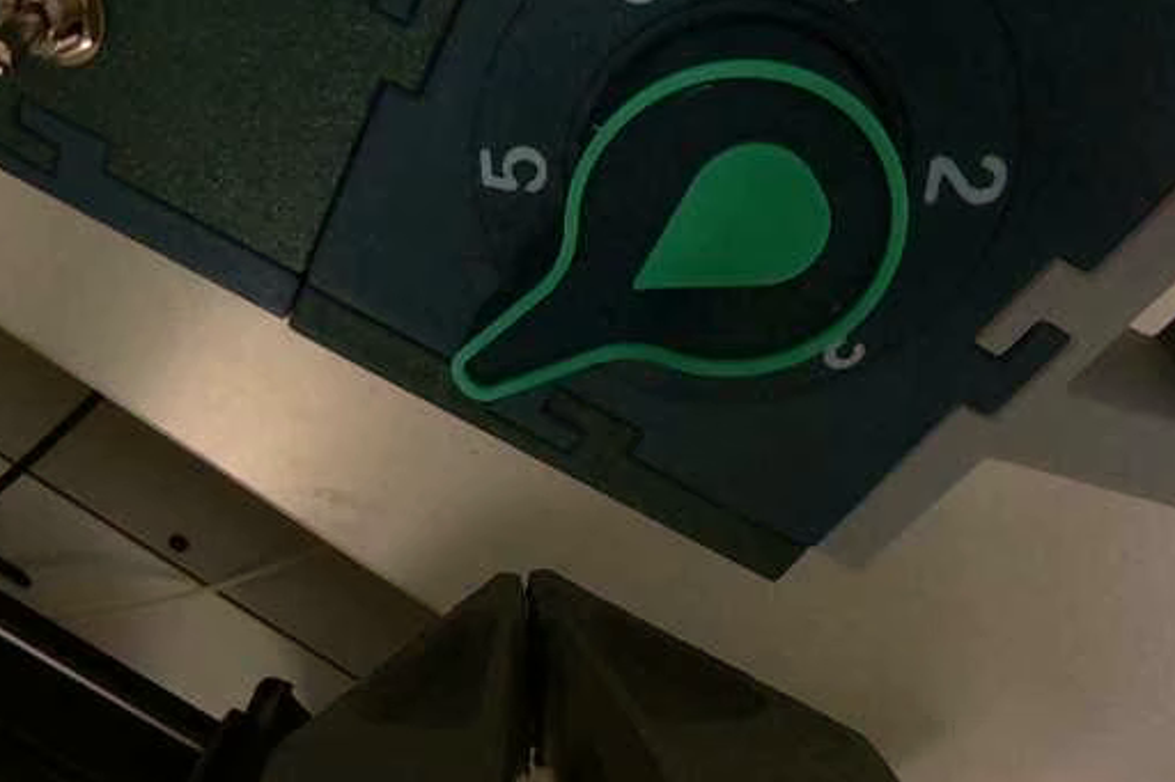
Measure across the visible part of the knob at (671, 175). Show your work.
Real size ~ 4.3 cm
Opposite edges: (660, 44), (689, 375)
Apparent size = sqrt((689 - 660)**2 + (375 - 44)**2) = 332 px
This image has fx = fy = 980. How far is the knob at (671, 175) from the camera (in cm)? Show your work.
Distance = focal length * real size / apparent size = 980 * 4.3 / 332 = 12.7 cm
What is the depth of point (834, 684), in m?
0.31
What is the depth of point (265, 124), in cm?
14.9
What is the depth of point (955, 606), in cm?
28.0
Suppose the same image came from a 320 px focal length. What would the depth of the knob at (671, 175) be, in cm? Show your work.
Distance = focal length * real size / apparent size = 320 * 4.3 / 332 = 4.1 cm
